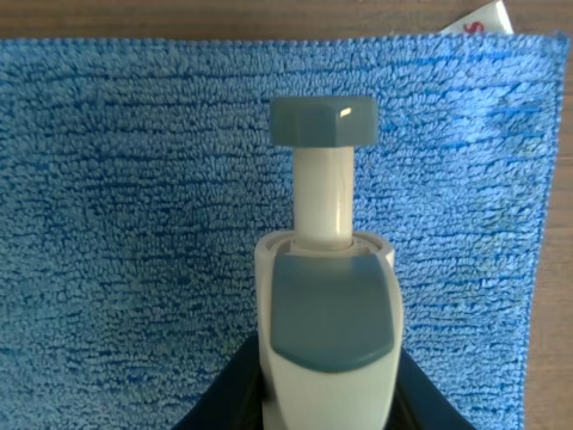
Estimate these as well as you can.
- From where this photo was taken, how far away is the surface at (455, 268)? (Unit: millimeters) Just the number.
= 121
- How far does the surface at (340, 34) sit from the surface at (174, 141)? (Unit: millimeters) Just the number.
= 58
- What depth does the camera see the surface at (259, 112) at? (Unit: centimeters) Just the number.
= 11
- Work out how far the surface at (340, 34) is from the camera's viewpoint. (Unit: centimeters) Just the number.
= 11
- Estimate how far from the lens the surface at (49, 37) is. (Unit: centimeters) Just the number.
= 11
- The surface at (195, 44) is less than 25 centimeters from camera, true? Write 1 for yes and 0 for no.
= 1
